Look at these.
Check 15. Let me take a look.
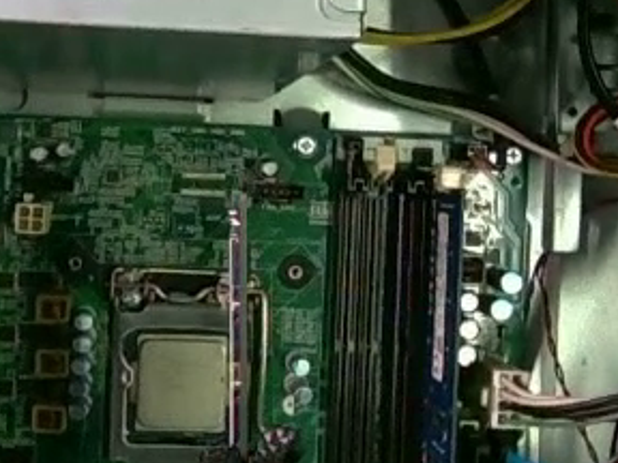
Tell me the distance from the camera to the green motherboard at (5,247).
Approximately 0.278 m.
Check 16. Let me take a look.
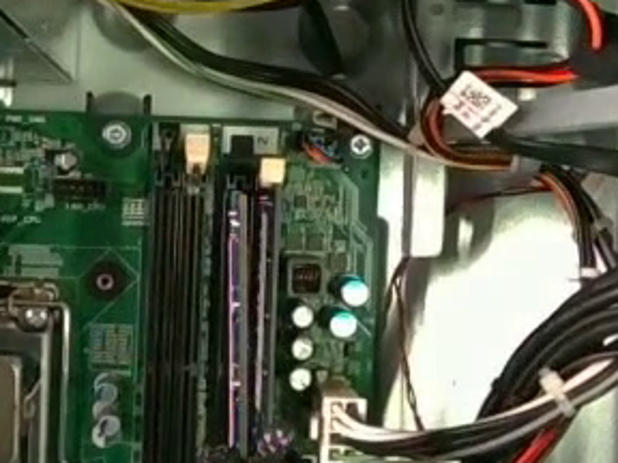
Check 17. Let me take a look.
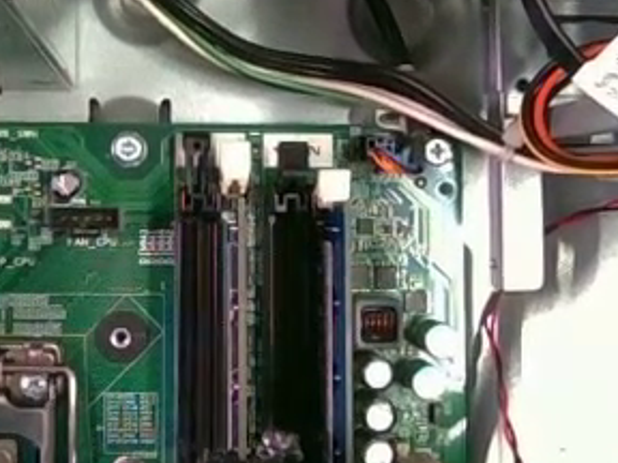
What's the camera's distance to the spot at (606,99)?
Approximately 0.149 m.
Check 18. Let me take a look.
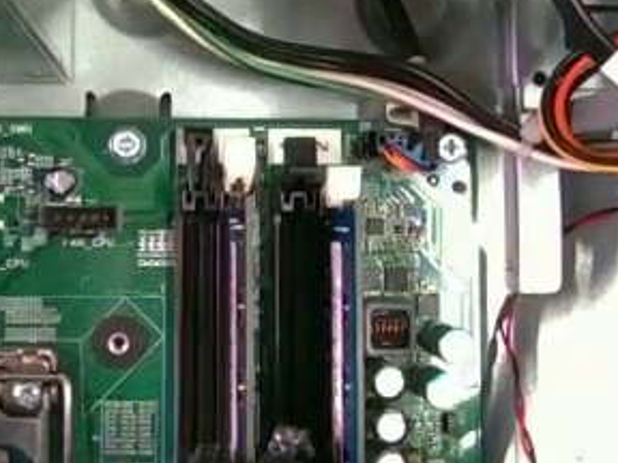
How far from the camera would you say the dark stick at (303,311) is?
Approximately 0.178 m.
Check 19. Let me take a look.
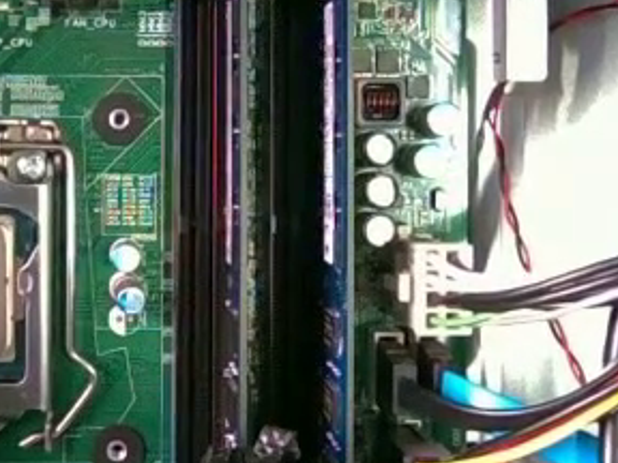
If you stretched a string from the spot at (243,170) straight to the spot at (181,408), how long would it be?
Approximately 0.055 m.
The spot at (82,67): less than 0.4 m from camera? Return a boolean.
True
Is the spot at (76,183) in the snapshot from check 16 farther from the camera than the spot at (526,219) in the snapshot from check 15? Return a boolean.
False
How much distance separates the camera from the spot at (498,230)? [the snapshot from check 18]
Approximately 0.209 m.
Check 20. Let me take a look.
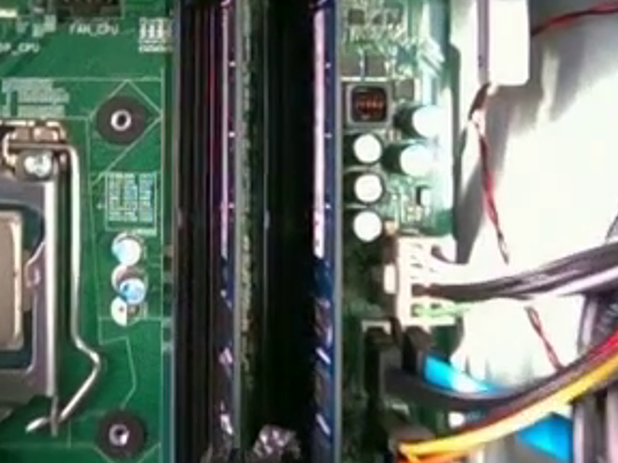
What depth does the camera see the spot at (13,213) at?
Approximately 0.192 m.
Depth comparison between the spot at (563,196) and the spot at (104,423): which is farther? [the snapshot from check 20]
The spot at (563,196).
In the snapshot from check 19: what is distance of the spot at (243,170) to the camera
Approximately 0.189 m.
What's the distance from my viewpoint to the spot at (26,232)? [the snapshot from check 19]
Approximately 0.182 m.
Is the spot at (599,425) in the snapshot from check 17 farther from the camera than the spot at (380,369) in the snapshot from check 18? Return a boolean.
True
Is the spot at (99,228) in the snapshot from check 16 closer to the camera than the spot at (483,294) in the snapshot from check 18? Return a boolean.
False
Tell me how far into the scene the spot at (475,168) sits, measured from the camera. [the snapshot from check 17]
Approximately 0.216 m.
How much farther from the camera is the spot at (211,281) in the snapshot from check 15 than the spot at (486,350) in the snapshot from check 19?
0.073 m.
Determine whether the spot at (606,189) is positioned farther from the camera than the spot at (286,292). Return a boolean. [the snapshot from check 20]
True
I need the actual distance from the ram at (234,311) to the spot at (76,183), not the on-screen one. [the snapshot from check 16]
Approximately 0.060 m.
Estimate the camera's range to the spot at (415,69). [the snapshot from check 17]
Approximately 0.215 m.
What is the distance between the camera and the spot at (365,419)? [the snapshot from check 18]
Approximately 0.186 m.
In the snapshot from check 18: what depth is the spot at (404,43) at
Approximately 0.202 m.
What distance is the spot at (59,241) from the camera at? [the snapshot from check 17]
Approximately 0.192 m.
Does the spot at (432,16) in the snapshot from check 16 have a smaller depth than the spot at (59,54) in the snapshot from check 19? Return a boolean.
False
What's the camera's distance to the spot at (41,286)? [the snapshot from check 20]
Approximately 0.194 m.
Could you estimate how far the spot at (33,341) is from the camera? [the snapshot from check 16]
Approximately 0.241 m.
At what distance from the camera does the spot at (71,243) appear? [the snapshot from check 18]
Approximately 0.183 m.
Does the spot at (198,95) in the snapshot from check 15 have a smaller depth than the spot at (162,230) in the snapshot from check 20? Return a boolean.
False
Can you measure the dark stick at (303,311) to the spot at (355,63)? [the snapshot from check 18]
Approximately 0.056 m.
